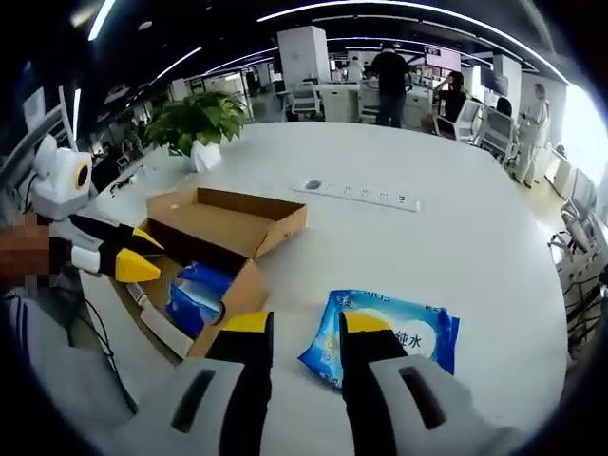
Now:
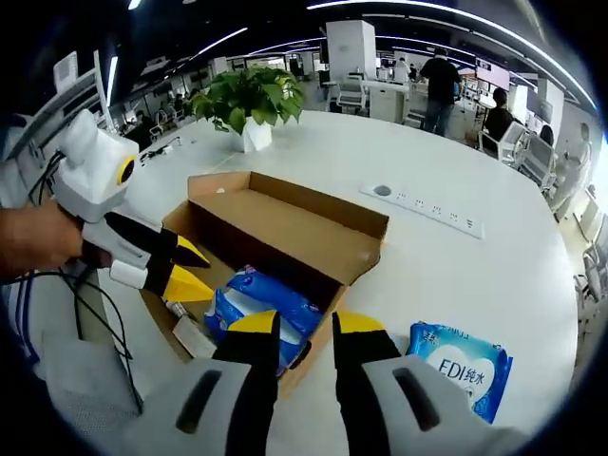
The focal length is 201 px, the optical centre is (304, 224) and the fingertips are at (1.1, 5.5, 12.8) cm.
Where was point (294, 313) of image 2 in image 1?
[222, 289]
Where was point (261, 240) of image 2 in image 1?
[201, 239]
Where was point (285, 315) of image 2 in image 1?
[217, 291]
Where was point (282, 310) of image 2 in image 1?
[215, 288]
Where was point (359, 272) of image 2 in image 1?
[258, 246]
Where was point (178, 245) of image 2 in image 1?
[133, 235]
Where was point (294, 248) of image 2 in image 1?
[224, 241]
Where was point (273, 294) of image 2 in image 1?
[209, 277]
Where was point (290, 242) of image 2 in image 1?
[223, 237]
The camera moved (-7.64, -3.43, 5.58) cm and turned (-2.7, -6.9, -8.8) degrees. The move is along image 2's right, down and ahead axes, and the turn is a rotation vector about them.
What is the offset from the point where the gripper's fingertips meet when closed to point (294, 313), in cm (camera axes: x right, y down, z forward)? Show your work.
Match in image 1: (222, 289)
Lens distortion: too large to triangulate
Estimated depth ≈ 19.4 cm
Right of the camera ≈ -1.1 cm
Down from the camera ≈ 9.3 cm
From the fingertips = (right, down, depth) - fingertips = (-1.1, 9.3, 19.4) - (1.1, 5.5, 12.8) = (-2.2, 3.8, 6.6) cm
Between the fingers? no
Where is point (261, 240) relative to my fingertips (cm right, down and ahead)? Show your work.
Match in image 1: (201, 239)
Lens distortion: too large to triangulate
Estimated depth ≈ 22.0 cm
Right of the camera = (x - centre x) * depth / focal length = (261 - 304) * 22.0 / 201 = -4.7 cm
Down from the camera = (y - centre y) * depth / focal length = (240 - 224) * 22.0 / 201 = 1.8 cm
From the fingertips = (right, down, depth) - fingertips = (-4.7, 1.8, 22.0) - (1.1, 5.5, 12.8) = (-5.8, -3.7, 9.2) cm
Between the fingers? no
